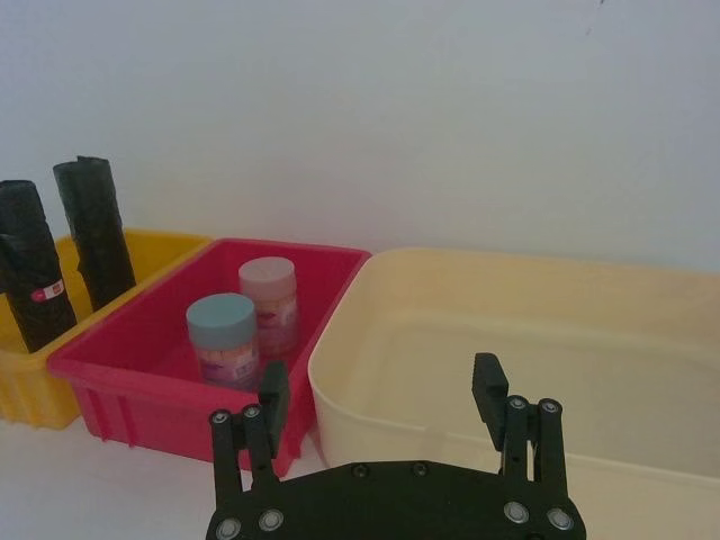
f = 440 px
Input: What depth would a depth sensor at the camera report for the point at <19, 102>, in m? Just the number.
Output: 0.543
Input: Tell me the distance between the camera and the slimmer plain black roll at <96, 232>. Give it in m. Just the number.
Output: 0.420
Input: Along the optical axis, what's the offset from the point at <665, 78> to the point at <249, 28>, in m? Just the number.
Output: 0.065
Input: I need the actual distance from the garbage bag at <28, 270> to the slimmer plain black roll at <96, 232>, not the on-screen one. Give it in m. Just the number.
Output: 0.091
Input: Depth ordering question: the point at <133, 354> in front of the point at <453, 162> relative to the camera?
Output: yes
